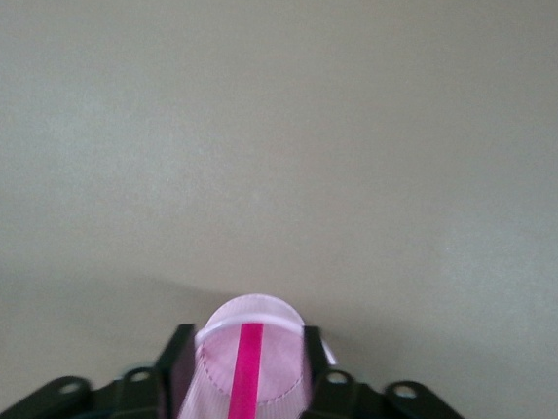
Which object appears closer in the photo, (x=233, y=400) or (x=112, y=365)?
(x=233, y=400)

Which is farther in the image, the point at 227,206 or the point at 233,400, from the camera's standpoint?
the point at 227,206

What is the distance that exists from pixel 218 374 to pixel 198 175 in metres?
0.144

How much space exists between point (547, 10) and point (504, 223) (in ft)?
0.595

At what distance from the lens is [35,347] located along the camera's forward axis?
27.0cm

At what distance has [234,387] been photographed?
0.654ft

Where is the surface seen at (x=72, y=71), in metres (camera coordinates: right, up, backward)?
(-0.160, 0.107, -0.291)

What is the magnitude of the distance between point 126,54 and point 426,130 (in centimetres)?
24.4

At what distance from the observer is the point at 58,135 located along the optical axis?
11.24 inches

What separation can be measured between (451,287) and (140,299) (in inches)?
9.37

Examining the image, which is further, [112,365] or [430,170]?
[430,170]

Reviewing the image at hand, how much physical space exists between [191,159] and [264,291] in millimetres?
116

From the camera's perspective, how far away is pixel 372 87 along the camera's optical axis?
0.997 ft

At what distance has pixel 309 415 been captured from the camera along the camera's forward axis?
91 mm

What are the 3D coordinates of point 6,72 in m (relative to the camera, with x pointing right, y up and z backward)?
(-0.210, 0.106, -0.287)

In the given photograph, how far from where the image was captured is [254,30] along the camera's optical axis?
0.992 ft

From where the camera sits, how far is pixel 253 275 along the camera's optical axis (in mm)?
285

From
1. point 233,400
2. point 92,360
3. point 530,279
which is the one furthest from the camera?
point 530,279

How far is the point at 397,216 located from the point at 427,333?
93 millimetres

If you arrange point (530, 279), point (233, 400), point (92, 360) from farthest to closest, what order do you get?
point (530, 279) → point (92, 360) → point (233, 400)

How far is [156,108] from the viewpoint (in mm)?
292

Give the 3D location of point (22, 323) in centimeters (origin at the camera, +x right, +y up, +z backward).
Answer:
(-19.0, -8.4, -27.1)

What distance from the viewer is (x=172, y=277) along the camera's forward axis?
0.922 feet
